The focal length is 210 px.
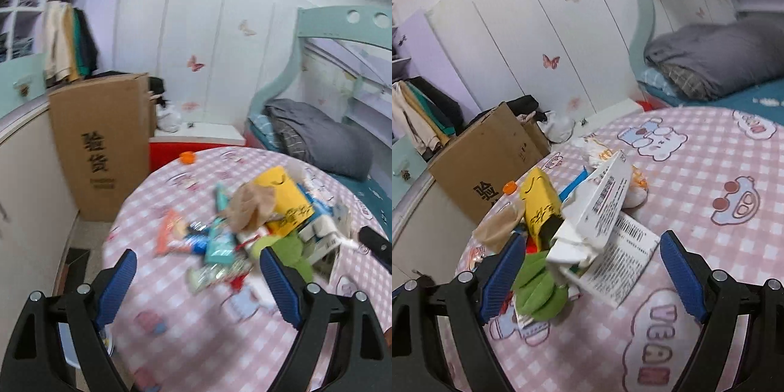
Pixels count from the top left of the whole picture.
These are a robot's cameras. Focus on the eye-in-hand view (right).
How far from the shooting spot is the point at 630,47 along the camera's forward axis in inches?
45.00

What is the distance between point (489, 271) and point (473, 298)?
16mm

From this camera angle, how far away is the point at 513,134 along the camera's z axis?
924 millimetres

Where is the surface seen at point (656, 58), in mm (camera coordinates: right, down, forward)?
(407, -809, 1001)

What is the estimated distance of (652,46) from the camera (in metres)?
1.061

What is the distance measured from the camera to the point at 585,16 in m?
0.998

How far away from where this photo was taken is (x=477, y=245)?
0.328 meters

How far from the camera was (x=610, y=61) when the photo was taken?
3.994 ft

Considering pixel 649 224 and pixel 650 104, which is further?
pixel 650 104

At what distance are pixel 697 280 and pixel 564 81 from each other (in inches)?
58.06

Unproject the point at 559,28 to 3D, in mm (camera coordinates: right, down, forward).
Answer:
(-194, -1083, 1041)

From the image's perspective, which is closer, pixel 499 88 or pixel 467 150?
pixel 467 150

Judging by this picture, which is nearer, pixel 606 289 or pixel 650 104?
pixel 606 289

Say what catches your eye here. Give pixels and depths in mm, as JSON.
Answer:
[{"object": "green wrapper", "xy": [537, 288], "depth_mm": 171}, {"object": "grey duvet", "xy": [717, 54], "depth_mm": 662}, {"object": "tall cardboard box", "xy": [486, 170], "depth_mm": 854}, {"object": "crumpled brown paper bag", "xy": [497, 225], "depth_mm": 220}, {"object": "yellow carton", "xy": [538, 203], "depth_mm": 213}, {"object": "pink checked cloth", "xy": [744, 160], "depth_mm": 189}]

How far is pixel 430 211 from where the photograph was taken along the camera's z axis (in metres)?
0.783

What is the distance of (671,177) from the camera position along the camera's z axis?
23.4 cm

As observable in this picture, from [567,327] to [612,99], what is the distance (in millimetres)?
1487

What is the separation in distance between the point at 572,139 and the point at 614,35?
0.787 m
